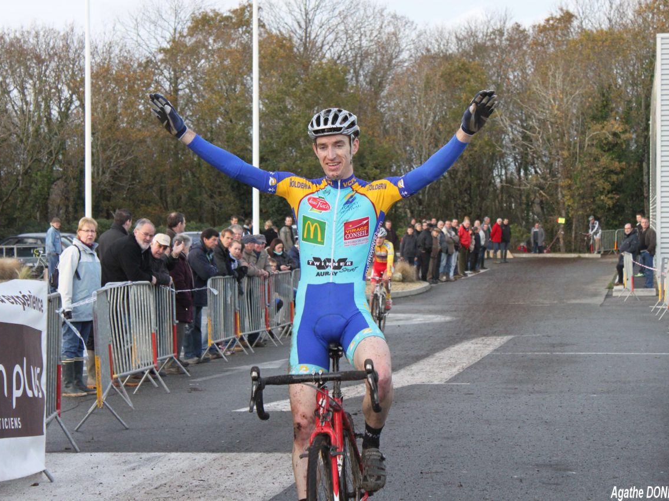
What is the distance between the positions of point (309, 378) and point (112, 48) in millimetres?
48683

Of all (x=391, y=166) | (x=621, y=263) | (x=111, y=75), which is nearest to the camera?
(x=621, y=263)

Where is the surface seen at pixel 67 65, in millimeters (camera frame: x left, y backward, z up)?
(12322, -44980, 8536)

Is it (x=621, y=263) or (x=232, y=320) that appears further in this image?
(x=621, y=263)

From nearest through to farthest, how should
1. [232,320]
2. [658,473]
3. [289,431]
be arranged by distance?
[658,473] < [289,431] < [232,320]

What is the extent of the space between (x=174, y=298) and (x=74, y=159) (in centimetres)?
3672

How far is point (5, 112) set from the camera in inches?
1698

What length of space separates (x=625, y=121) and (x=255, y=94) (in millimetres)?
35356

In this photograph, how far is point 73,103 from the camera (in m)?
45.7

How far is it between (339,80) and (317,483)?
4649 cm

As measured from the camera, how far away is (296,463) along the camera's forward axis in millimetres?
4795

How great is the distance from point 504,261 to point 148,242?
1286 inches

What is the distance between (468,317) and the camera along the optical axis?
69.2 feet

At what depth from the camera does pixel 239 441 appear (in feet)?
26.0

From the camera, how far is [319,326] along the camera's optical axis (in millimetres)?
5070

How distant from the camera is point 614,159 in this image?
5436 centimetres

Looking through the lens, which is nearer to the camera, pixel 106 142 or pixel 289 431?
pixel 289 431

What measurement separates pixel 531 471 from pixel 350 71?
55743 millimetres

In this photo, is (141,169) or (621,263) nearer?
(621,263)

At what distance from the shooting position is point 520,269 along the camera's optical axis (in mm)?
38174

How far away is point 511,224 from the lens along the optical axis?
61.8m

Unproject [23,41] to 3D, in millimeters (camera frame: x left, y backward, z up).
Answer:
(14047, -43892, 9422)

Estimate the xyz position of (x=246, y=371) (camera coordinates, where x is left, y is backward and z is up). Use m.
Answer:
(1.17, -12.99, -1.61)
